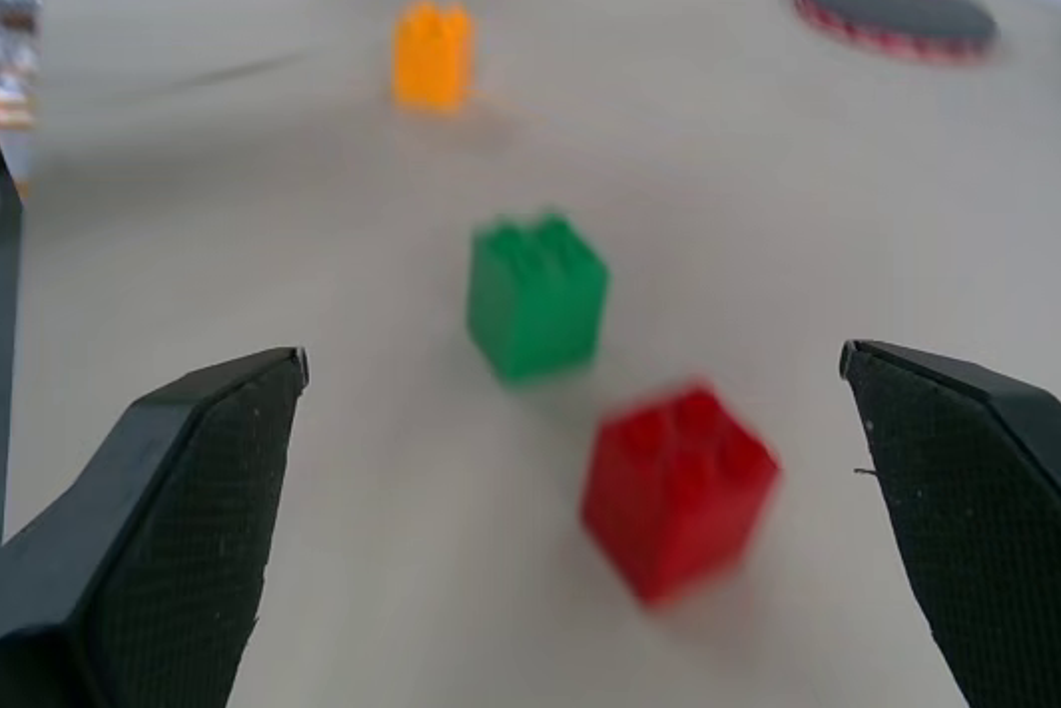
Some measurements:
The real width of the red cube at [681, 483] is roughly 5 centimeters.
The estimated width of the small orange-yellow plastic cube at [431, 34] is 4 centimeters.
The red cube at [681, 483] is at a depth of 17 centimeters.
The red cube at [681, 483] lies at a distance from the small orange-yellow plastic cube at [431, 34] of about 26 centimeters.
